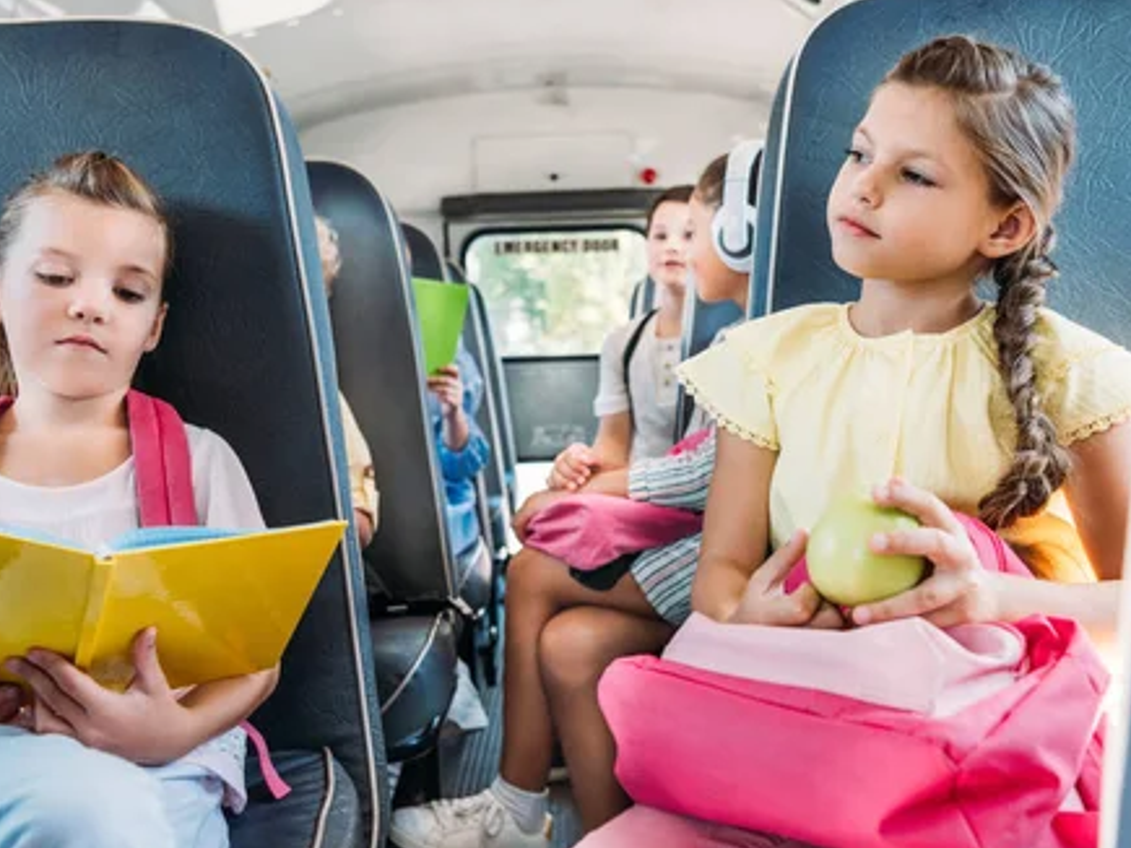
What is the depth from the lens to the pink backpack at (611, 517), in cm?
150.2
